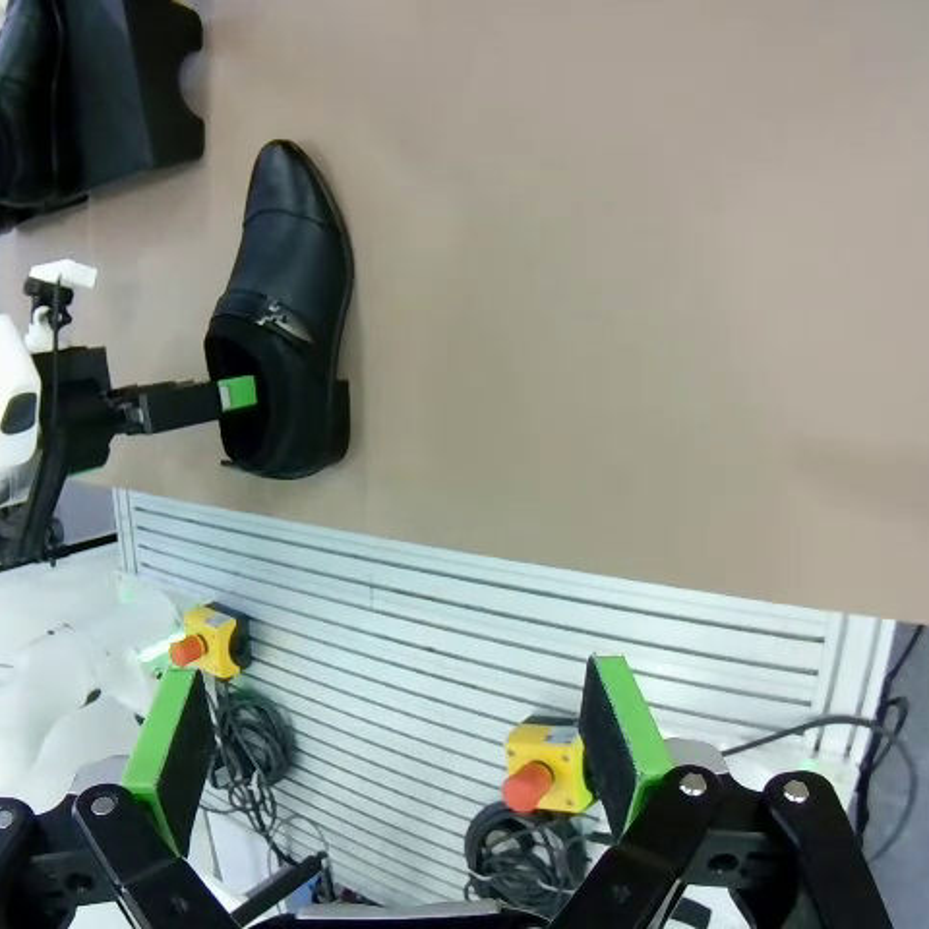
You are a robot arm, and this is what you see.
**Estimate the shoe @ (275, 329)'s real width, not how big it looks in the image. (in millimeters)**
98 mm

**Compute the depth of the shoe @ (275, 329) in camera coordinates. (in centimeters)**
Roughly 49.6 cm from the viewpoint.

